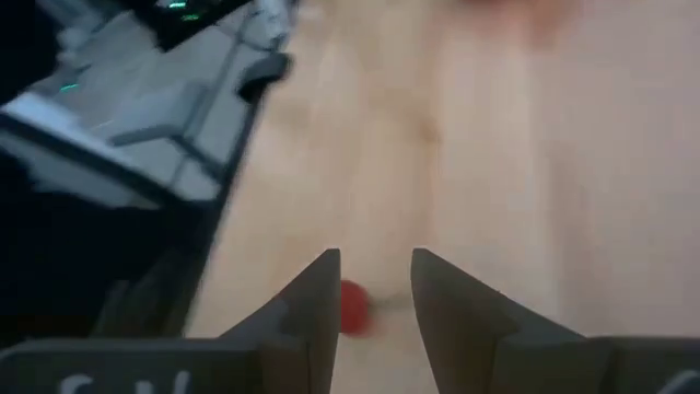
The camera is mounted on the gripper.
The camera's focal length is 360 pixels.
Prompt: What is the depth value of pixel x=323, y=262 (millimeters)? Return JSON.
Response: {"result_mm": 94}

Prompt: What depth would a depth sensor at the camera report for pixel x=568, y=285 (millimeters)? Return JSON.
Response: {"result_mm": 124}

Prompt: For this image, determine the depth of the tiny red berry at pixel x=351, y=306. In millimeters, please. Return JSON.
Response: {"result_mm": 157}

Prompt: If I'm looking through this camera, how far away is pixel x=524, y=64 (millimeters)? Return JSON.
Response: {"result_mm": 181}

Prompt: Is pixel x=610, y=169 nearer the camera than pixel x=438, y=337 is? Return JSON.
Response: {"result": false}

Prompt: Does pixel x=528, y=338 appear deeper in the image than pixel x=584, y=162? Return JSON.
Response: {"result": false}

